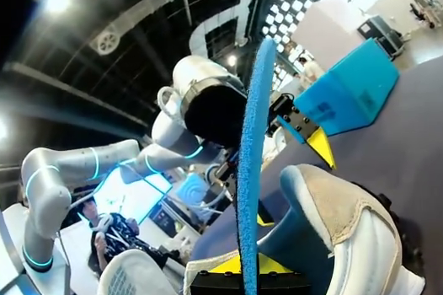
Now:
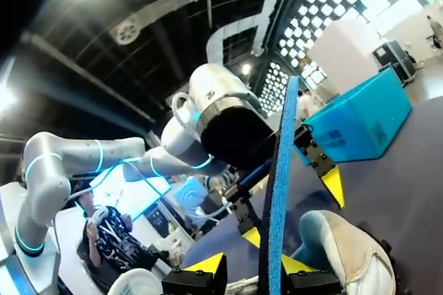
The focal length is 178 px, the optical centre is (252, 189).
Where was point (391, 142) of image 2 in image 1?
[381, 108]
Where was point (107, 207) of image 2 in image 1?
[111, 214]
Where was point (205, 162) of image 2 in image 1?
[197, 150]
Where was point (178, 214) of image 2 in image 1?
[184, 212]
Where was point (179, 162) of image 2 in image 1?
[173, 154]
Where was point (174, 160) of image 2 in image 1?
[168, 153]
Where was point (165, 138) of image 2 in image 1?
[155, 133]
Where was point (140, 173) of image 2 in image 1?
[137, 173]
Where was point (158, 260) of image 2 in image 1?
[169, 259]
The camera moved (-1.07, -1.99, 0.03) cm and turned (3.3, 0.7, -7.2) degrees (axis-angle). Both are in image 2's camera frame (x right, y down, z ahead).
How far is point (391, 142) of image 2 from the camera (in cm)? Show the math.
Same point in image 1: (381, 108)
Lens distortion: too large to triangulate
Depth by eye ≈ 31.0 cm
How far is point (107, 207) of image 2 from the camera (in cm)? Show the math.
Same point in image 1: (111, 214)
Lens distortion: too large to triangulate
Depth by eye ≈ 111.2 cm
